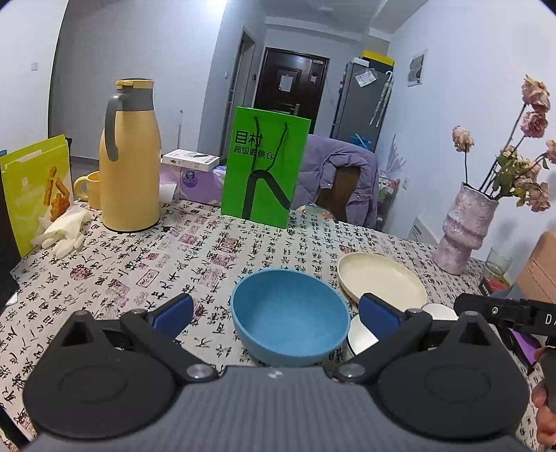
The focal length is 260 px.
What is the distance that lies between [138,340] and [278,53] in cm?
507.5

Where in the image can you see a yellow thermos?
(129, 163)

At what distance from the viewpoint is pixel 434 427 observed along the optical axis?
3.4cm

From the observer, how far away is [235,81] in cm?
341.0

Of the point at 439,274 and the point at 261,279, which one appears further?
the point at 439,274

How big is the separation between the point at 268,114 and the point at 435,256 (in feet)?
1.940

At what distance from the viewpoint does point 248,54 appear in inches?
135.77

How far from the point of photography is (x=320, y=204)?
1.299 metres

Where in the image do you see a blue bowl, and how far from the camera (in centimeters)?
[290,318], 35.7 centimeters

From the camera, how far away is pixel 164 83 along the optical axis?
237.9 cm

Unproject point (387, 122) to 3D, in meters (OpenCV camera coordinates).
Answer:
(1.245, -1.214, 2.548)

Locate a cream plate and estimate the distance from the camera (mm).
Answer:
[381, 280], 520 mm

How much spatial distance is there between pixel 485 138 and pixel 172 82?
9.452 feet

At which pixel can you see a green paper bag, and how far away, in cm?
(264, 174), 59.8 cm

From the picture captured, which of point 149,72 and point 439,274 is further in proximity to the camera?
point 149,72

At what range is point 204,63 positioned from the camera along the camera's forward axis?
7.418ft

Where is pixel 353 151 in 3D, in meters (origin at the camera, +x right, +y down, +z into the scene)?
(0.384, -0.398, 1.210)

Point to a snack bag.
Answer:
[35, 191]

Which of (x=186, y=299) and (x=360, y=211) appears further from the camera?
(x=360, y=211)

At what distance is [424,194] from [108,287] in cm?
174.6

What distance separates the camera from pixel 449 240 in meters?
0.598

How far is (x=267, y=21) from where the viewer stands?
11.404ft

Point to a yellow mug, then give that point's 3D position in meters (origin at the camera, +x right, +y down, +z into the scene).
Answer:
(87, 188), at (-0.475, -0.108, 0.520)
